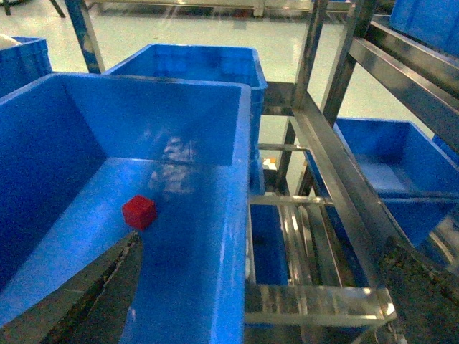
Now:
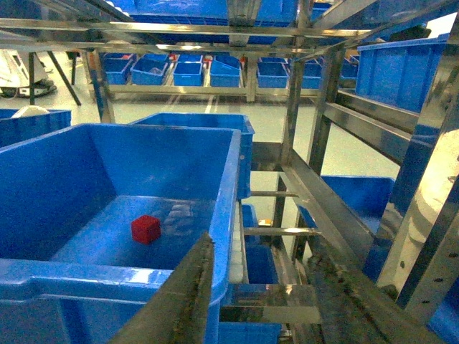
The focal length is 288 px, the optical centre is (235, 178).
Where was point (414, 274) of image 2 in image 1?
hidden
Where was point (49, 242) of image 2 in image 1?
[33, 225]
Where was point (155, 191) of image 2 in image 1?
[150, 153]
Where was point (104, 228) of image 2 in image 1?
[94, 205]
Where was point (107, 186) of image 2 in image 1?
[95, 148]
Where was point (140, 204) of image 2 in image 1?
[133, 171]
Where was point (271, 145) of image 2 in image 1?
[282, 85]
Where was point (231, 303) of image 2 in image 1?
hidden
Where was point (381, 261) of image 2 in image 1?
hidden
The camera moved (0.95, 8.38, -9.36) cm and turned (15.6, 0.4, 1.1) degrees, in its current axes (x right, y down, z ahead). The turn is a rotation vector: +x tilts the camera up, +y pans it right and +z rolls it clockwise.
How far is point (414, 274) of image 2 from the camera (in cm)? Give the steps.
In image 1: hidden, so can't triangulate
Depth: about 42.1 cm
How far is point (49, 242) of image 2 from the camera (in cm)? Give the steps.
In image 1: (33, 225)
Lens distortion: small
With the camera's turn undone = (33, 225) rotated by (-15.6, -0.4, -1.1) degrees = (13, 316)
Disparity in y = 316 - 242 = 74 px
Pixels from centre = 316 - 178 = 138 px
Depth = (focal length * move down - pixels from centre * move ahead) / disparity = (288 * 8.38 - 138 * (-9.36)) / 74 = (2413.44 - (-1291.68)) / 74 = 3705.12 / 74 = 50.1 cm
